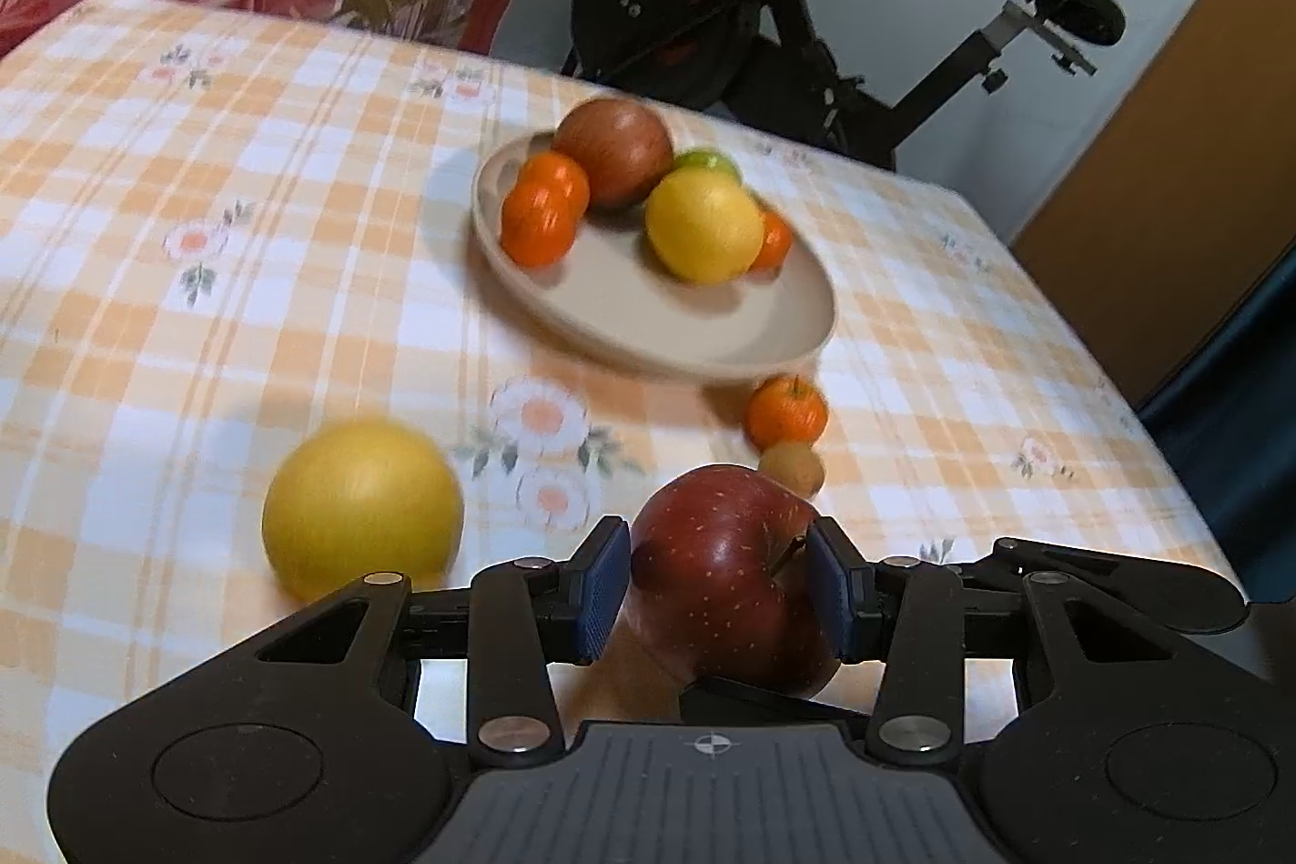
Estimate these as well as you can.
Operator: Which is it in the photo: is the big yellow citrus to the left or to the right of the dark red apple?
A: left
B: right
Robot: A
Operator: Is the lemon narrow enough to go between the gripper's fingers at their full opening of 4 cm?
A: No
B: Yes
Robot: A
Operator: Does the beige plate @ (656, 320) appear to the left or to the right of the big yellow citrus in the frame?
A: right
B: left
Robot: A
